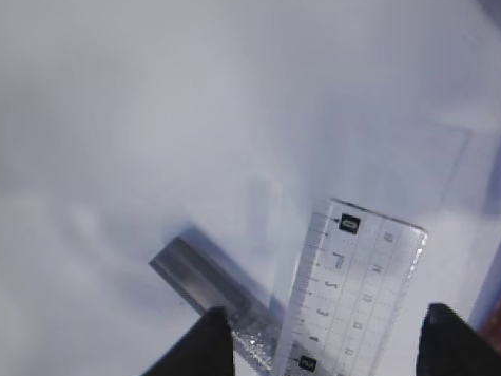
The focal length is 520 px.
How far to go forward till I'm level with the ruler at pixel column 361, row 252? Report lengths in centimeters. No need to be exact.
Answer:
Approximately 4 cm
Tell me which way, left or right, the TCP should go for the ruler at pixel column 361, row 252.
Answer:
Right
